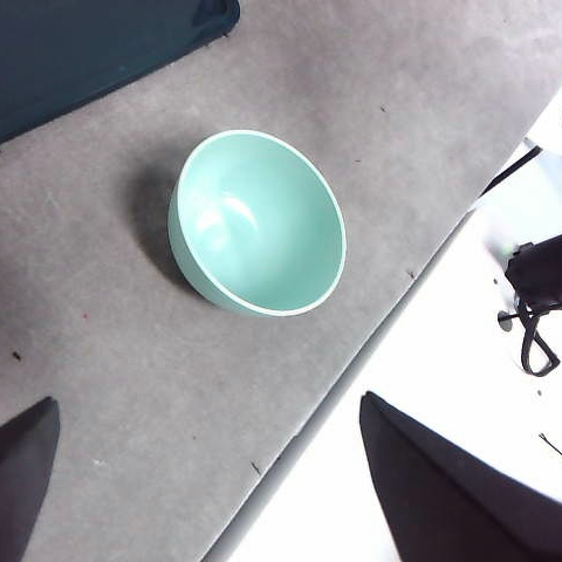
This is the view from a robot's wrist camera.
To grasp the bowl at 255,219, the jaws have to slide right.
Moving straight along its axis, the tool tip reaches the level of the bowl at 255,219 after 10 in.
